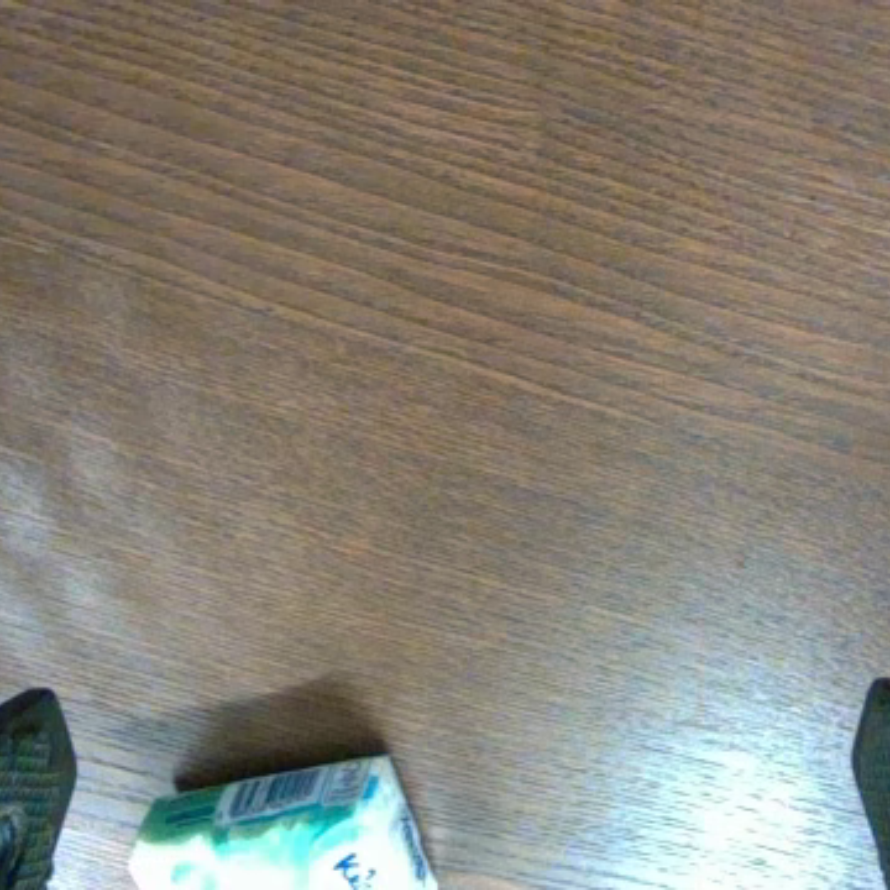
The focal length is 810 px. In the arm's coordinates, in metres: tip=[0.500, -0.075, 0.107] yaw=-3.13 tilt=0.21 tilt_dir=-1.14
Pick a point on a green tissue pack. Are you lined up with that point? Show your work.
Green tissue pack: at (310, 829)
Where the gripper would land: (503, 463)
Offset right in the picture ≈ -0.047 m
Offset up in the picture ≈ -0.096 m
Picture right, in the arm's axes = (cos(yaw), sin(yaw)) = (cos(-3.13), sin(-3.13)) = (-1.000, -0.012)
Picture up, in the arm's axes = (-sin(yaw), cos(yaw)) = (0.012, -1.000)
Move = offset right × picture right + offset up × picture up = -0.047 × (-1.000, -0.012) + (-0.096) × (0.012, -1.000) = (0.046, 0.097) m
Goal = tip + move = (0.500, -0.075) + (0.046, 0.097) = (0.546, 0.022) m
Distance to move = √(0.046² + 0.097²) = 0.107 m
Lined up (within 0.02 m)? 0.107 ≥ 0.02, so no
